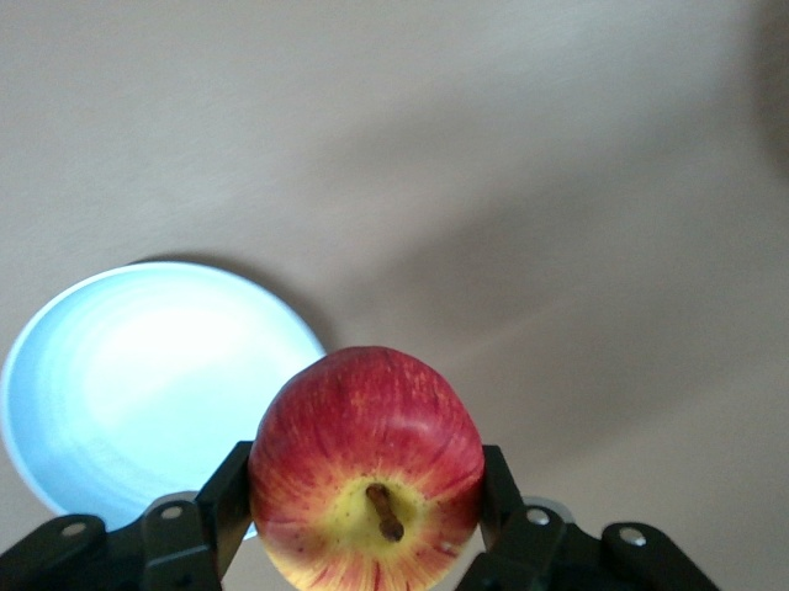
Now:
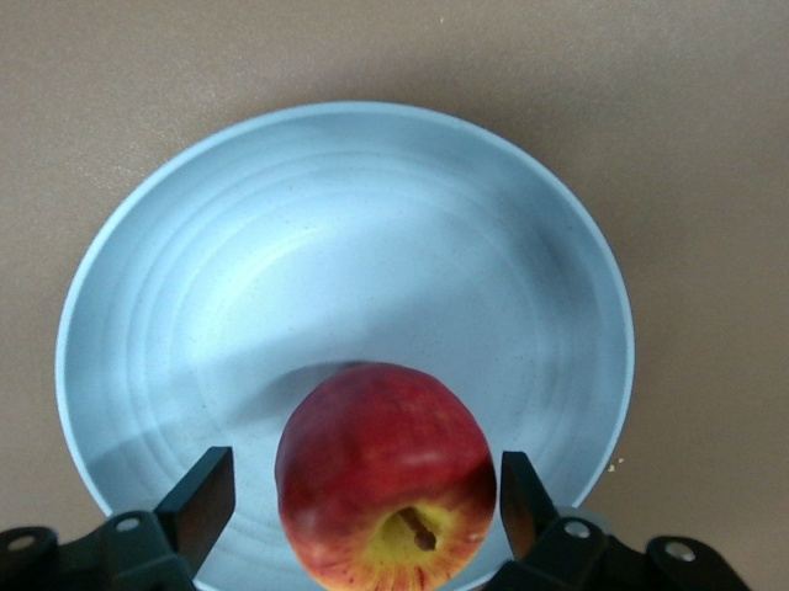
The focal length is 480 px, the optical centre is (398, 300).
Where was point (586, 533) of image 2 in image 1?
on the gripper
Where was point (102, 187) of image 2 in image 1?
[18, 316]
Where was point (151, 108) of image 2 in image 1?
[37, 272]
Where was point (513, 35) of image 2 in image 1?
[228, 203]
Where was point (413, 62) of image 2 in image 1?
[175, 226]
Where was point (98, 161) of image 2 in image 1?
[13, 303]
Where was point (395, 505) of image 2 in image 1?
moved
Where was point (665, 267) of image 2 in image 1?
[362, 312]
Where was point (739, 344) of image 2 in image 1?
[429, 351]
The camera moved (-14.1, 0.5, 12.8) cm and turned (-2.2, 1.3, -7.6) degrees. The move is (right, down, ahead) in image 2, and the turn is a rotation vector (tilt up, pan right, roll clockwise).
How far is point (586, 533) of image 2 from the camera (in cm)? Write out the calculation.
Same point in image 1: it moves with the camera, so can't triangulate
Depth ~ 10.5 cm
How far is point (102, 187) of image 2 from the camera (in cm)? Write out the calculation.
Same point in image 1: (18, 316)
Lens distortion: small
Without the rotation = (18, 316) rotated by (2.2, -1.3, 7.6) degrees = (2, 246)
Parallax in x = 2 - 102 = -100 px
Pixels from centre = 2 - 398 = -396 px
Depth = (focal length * move right - pixels from centre * move ahead) / parallax = (480 * (-14.1) - (-396) * 12.8) / (-100) = (-6768 - (-5068.8)) / (-100) = -1699.2 / (-100) = 17.0 cm
